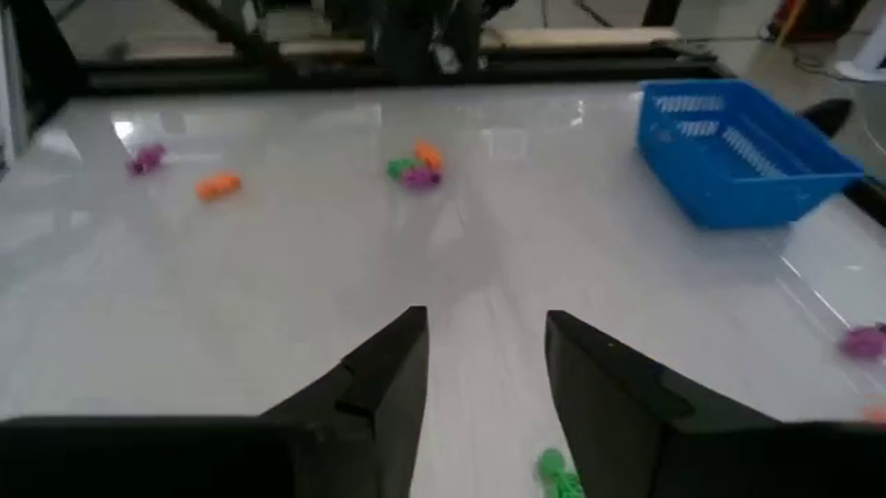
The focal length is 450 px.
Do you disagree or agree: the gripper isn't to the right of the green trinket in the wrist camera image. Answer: agree
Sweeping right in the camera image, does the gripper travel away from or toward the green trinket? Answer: toward
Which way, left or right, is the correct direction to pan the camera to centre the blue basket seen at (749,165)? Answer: right
